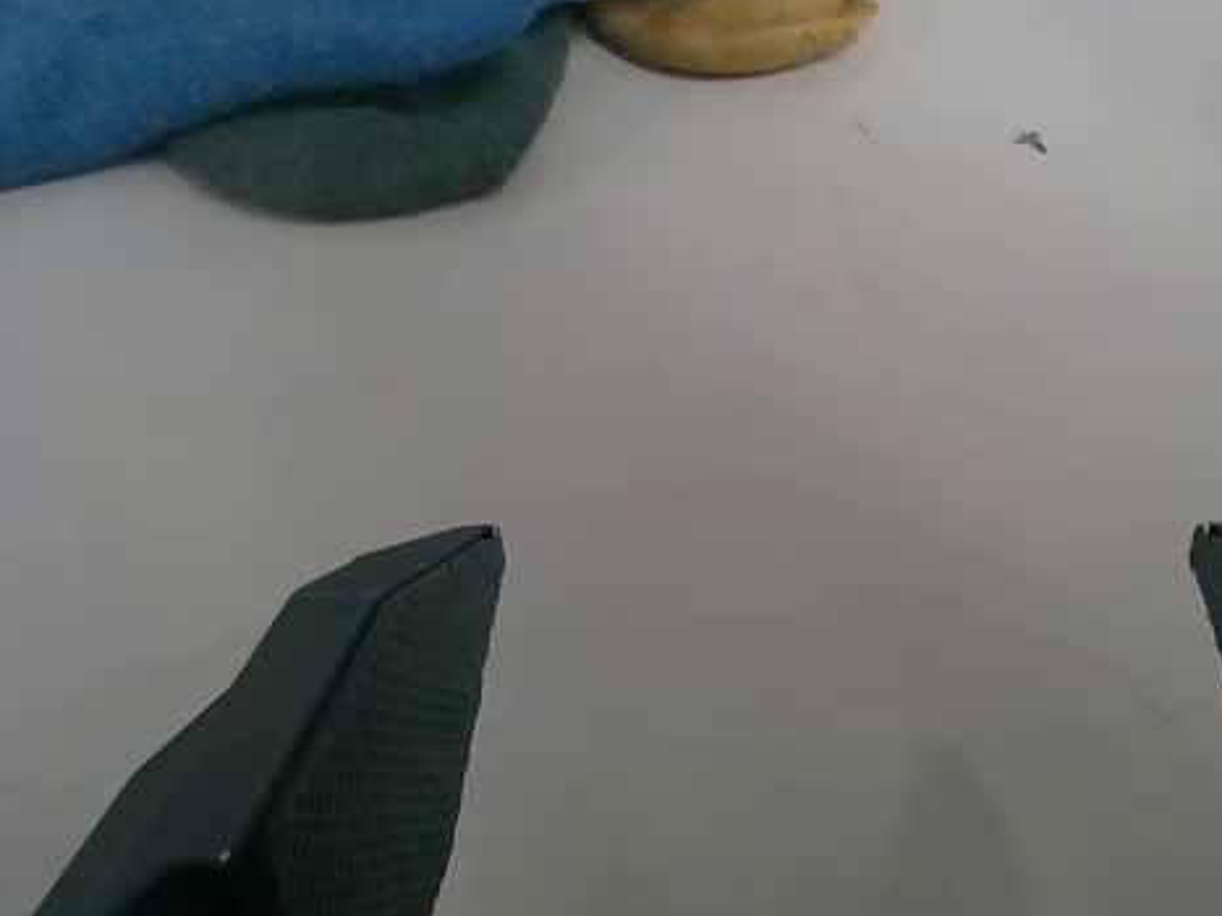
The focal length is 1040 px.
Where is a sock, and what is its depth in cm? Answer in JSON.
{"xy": [425, 145], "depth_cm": 18.2}
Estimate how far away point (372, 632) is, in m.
0.072
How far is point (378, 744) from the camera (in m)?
0.071
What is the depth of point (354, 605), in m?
0.074
